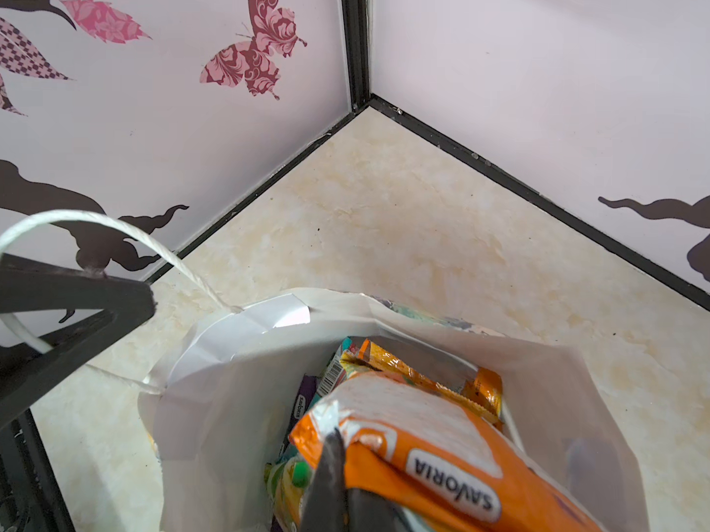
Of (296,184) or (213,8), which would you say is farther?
(296,184)

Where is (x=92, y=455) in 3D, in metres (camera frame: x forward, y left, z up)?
(0.407, 0.329, -0.222)

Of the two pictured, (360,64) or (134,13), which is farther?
(360,64)

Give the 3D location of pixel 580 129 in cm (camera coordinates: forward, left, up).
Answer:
(45.1, -30.1, 17.1)

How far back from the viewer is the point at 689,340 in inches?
16.35

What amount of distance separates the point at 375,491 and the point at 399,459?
11 millimetres

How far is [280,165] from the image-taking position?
0.661 meters

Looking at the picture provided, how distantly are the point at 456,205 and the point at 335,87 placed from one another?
0.333 m

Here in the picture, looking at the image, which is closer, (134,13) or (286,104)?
(134,13)

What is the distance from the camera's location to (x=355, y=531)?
6.3 centimetres

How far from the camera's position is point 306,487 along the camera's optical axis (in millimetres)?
217

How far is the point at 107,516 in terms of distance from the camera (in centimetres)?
37.8

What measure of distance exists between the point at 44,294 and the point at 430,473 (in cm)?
14.6

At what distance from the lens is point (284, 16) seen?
1.616ft

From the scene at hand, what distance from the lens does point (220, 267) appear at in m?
0.514

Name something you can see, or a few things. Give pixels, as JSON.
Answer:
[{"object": "white cord handle", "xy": [90, 218]}]

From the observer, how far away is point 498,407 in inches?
10.70

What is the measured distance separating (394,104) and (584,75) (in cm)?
32.8
